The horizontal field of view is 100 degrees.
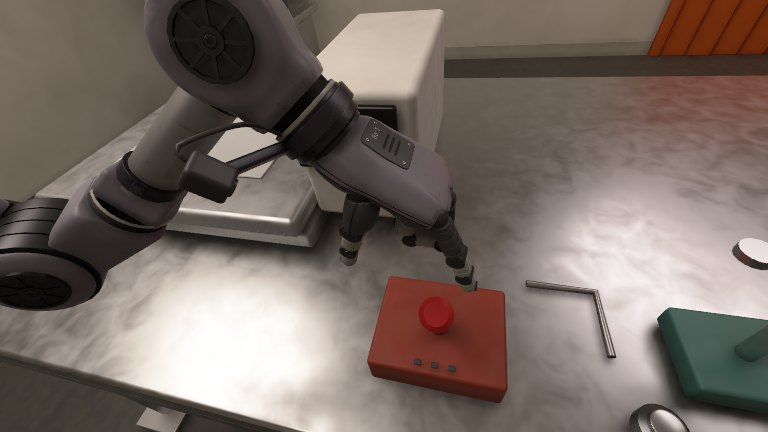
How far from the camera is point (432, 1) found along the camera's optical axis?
3.24 metres

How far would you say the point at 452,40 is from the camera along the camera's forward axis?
11.313 ft

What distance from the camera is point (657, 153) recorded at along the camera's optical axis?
79.4cm

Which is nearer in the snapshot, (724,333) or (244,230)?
(724,333)

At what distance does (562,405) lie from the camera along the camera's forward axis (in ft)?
1.45

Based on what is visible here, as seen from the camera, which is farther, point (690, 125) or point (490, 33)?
point (490, 33)

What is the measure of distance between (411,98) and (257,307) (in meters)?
0.46

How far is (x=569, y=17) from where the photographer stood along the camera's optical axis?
3.08 meters

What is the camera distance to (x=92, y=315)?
2.062 ft

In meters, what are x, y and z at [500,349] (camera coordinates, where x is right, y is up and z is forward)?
(0.161, -0.185, 0.446)

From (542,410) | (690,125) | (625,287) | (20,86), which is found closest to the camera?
(542,410)

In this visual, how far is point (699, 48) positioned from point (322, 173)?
4.31 metres

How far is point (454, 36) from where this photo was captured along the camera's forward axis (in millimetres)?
3417

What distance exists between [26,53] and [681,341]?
3891 millimetres

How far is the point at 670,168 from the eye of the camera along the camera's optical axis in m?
0.75

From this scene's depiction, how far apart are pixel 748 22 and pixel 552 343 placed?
411.4 cm

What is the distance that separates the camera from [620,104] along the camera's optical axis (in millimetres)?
970

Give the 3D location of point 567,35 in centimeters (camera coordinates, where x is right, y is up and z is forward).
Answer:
(181.5, 178.5, 318.4)

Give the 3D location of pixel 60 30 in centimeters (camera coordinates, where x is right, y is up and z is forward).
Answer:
(-258.9, 148.4, 257.7)

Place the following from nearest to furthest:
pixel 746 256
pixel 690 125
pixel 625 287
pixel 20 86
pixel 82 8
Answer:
pixel 746 256 → pixel 625 287 → pixel 690 125 → pixel 20 86 → pixel 82 8

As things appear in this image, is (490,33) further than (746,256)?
Yes

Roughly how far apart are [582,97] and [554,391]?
0.93 m

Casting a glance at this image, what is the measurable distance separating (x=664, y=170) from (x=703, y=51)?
3.51 meters
